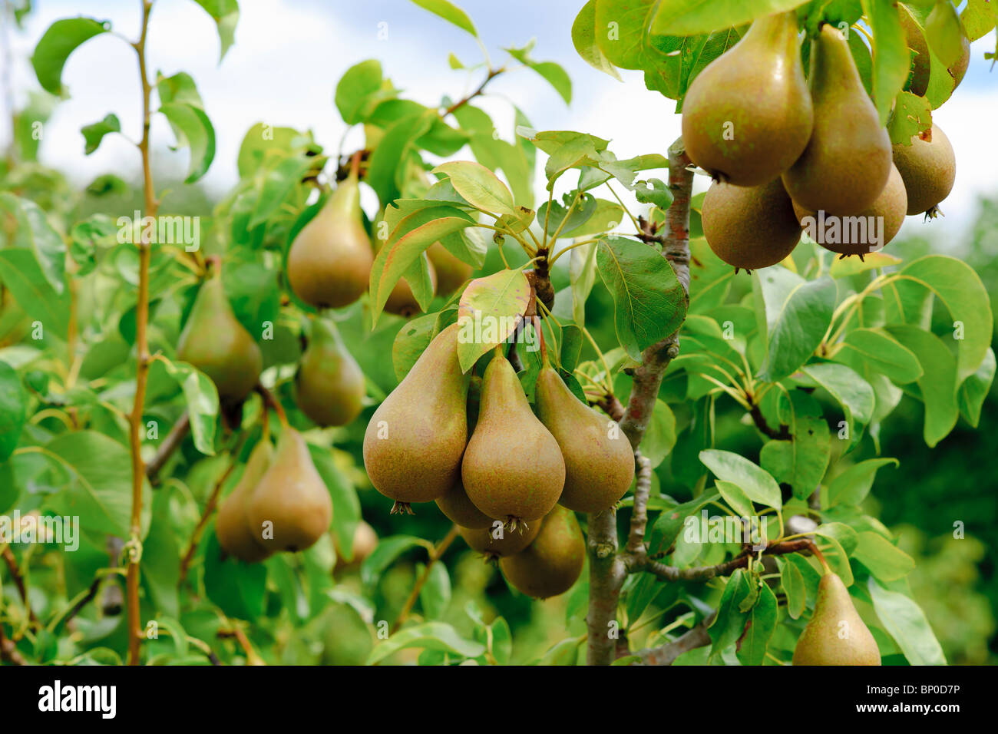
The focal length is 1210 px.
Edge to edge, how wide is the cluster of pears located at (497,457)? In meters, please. 0.14 m.
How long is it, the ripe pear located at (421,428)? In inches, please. 4 in.
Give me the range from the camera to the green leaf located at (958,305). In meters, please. 0.86 m.
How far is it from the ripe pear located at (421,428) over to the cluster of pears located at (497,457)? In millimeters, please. 45 mm.
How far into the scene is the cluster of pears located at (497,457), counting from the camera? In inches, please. 25 in.
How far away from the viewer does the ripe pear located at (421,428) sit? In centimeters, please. 64 cm.
